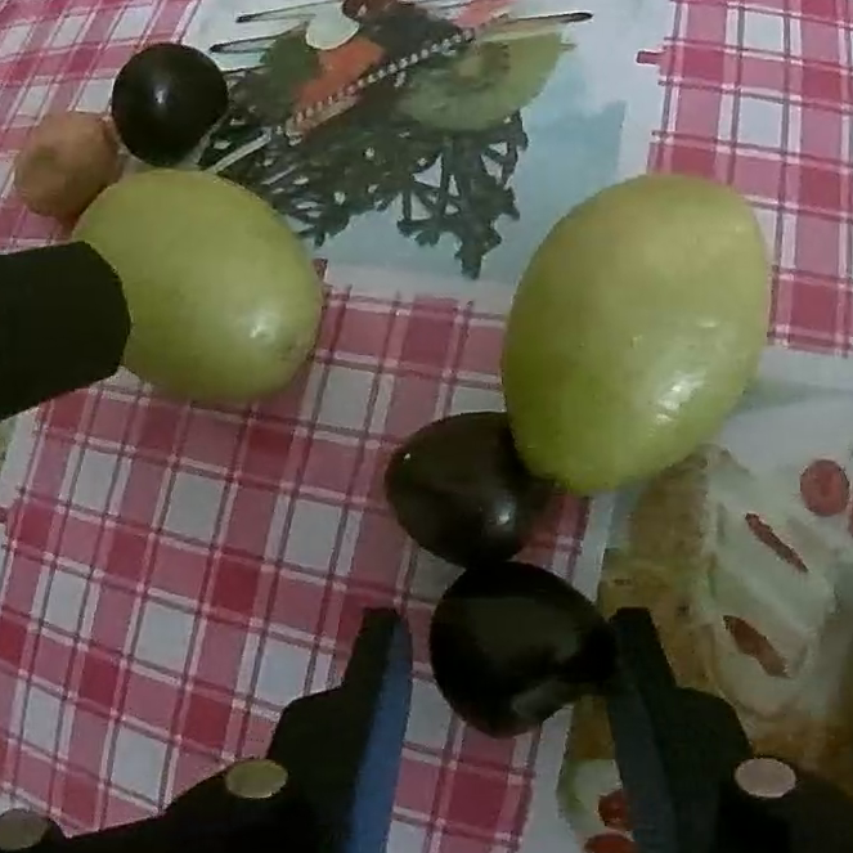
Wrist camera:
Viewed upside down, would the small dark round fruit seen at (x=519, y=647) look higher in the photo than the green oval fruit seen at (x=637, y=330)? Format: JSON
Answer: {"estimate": "yes"}
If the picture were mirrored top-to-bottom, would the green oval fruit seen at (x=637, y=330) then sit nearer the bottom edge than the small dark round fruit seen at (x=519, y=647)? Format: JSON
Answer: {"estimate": "yes"}
